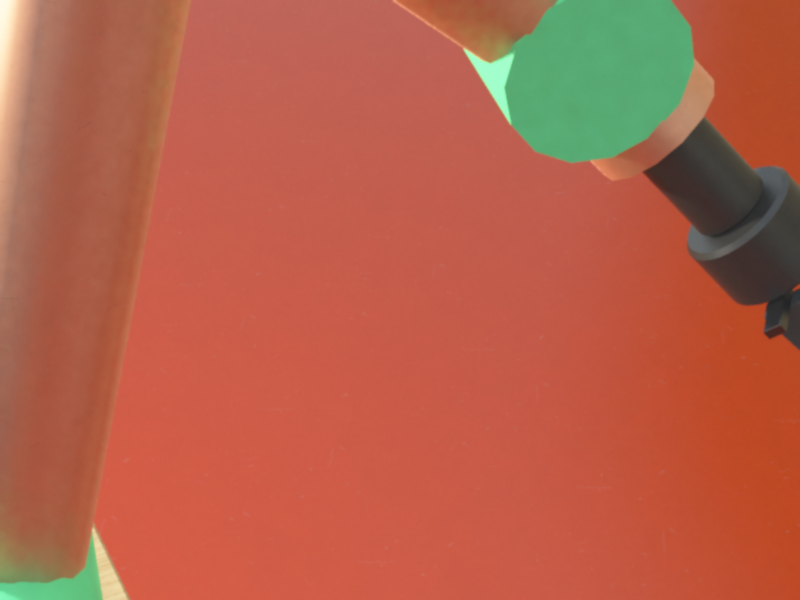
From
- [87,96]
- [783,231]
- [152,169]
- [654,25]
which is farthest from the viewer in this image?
[783,231]

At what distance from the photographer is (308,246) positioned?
2547mm

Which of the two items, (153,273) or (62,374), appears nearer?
(62,374)

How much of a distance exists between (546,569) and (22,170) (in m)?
1.486

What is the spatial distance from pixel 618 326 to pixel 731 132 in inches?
25.11

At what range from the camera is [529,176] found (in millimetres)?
2732

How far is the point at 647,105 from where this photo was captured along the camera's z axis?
0.731 m

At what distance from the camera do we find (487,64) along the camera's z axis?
72.6cm

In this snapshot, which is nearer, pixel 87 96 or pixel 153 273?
pixel 87 96

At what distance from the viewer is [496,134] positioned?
9.320 feet

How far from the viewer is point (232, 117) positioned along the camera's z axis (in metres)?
2.864

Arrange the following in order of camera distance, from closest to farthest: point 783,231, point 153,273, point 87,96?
point 87,96 → point 783,231 → point 153,273

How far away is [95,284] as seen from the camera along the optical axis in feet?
2.068

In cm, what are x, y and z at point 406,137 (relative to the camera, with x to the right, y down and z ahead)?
(1.2, -28.8, 282.4)

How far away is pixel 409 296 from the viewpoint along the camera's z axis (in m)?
2.447

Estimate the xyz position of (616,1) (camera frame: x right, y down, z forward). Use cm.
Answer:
(9.4, -13.0, 69.4)

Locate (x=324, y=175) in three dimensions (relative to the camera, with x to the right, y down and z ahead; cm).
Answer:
(-12.9, -21.2, 271.7)

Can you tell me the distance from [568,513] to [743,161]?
134.2 cm

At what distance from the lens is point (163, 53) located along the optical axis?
1.926 feet

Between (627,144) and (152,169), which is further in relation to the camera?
(627,144)

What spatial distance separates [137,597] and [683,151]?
1337 millimetres

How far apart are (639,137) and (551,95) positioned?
0.054m

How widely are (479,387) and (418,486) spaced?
0.225 meters
